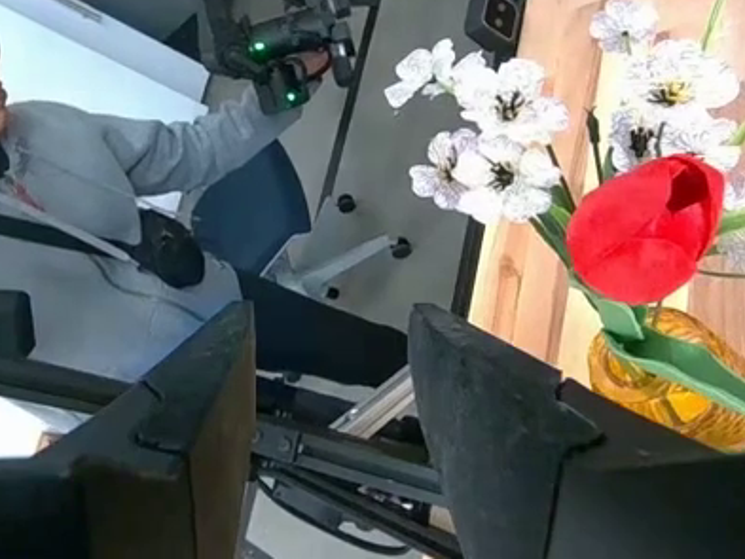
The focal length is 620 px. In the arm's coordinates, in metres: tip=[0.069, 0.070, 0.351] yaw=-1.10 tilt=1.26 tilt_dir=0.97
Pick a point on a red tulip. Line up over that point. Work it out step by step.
Red tulip: pixel (641, 228)
Spot straight below the gripper: right of the image
Gap right in the image: about 0.028 m (measured parallel to the ground, though from here the point appears left of the landing spot)
Gap up in the image: about 0.029 m
Image right, in the arm's axes = (cos(yaw), sin(yaw)) = (cos(-1.10), sin(-1.10)) = (0.454, -0.891)
Image up, in the arm's axes = (-sin(yaw), cos(yaw)) = (0.891, 0.454)
Move = gap right * image right + gap up * image up = 0.028 * (0.454, -0.891) + 0.029 * (0.891, 0.454) = (0.039, -0.012) m
New position = tip + move = (0.069, 0.070) + (0.039, -0.012) = (0.108, 0.058) m
Distance to move = sqrt(0.039^2 + (-0.012)^2) = 0.041 m
Already lined up (within 0.02 m)? 0.041 >= 0.02, so no
